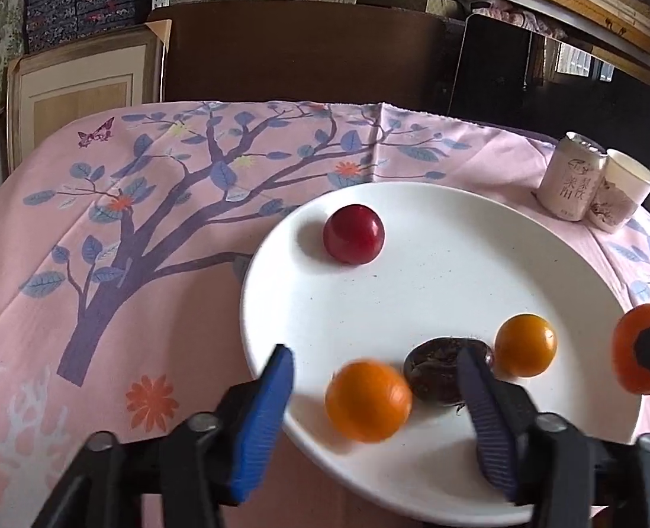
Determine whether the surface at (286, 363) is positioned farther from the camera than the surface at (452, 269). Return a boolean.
false
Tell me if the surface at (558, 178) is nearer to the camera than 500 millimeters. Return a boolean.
true
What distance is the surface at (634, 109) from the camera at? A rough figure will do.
881 millimeters
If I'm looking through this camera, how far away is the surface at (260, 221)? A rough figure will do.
290 millimeters
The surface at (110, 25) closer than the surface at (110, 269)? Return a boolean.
false
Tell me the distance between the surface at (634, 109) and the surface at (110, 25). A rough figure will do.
1855 millimeters
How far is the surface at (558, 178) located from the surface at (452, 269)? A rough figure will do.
193 millimeters
